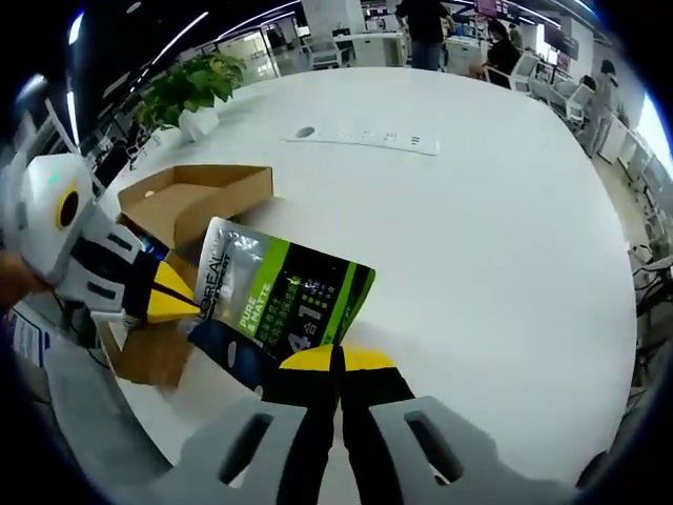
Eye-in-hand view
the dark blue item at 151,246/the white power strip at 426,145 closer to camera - the dark blue item
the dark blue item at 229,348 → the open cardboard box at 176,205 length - 0.25 meters
